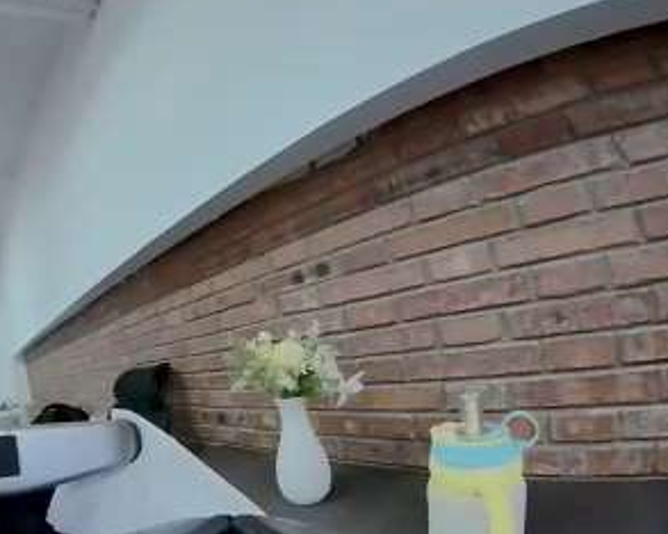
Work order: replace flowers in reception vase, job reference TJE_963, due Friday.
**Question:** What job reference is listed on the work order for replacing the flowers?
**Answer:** The job reference is TJE_963.

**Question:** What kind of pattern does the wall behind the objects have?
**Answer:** It has rows of reddish-brown bricks separated by lighter mortar lines.

**Question:** Please compute the straight-line distance between the white vase at <304, 457> and the point at <149, 466>.
**Answer:** about 486 mm

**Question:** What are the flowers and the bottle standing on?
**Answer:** A dark, flat surface

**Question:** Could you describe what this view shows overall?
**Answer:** A vase of pale flowers and a drink bottle with a yellow and blue top stand on a dark surface in front of a brick wall. Above the bricks is a plain, pale surface, and at the lower left are white and grey equipment-like parts with some black objects behind them.

